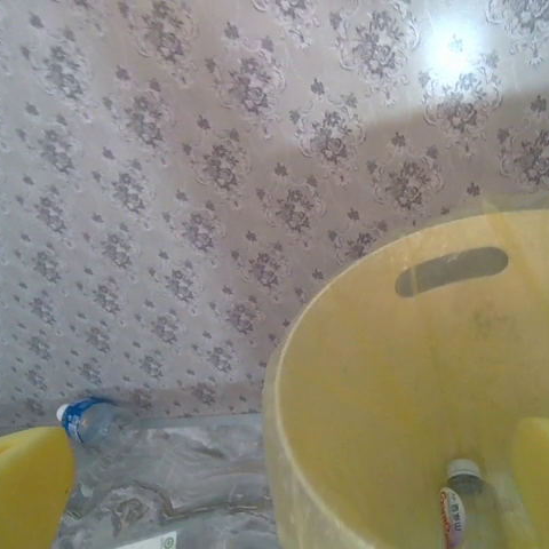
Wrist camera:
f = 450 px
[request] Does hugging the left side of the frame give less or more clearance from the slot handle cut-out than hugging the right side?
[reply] More.
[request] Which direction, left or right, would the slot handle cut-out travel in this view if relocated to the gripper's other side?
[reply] Left.
